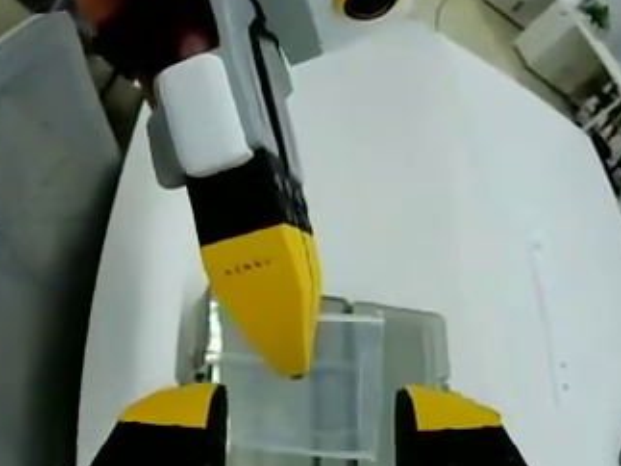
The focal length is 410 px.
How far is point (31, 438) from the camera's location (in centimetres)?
21.7

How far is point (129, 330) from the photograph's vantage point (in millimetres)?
277

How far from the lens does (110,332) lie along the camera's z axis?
0.883 feet

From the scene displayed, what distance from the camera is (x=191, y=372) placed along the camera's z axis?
285 mm

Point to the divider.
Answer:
(339, 397)

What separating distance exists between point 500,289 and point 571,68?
3849 millimetres

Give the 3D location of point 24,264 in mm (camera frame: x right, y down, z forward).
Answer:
(-201, 25, 234)

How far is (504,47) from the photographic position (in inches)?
126.64

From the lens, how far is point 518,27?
3.861 metres

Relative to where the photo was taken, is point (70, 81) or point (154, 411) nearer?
point (154, 411)

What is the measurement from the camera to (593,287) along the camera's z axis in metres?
0.640

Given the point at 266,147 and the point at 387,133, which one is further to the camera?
the point at 387,133

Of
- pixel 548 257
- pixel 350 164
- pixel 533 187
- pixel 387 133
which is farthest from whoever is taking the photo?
pixel 533 187

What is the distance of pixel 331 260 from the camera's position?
39.0 centimetres

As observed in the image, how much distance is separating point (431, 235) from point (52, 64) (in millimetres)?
422

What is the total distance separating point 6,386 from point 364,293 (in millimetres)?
321

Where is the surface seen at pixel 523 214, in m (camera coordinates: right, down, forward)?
(0.350, -0.026, 0.603)

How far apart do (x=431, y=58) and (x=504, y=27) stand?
3889 mm
